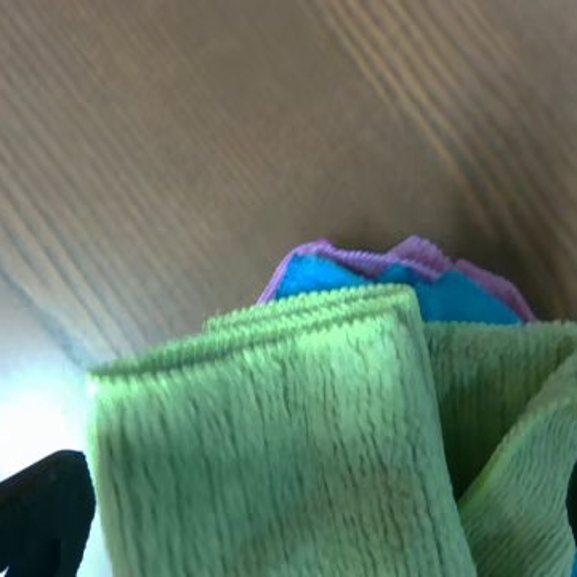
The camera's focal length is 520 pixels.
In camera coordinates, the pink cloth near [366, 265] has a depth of 0.182 m.
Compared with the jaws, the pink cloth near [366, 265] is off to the right.
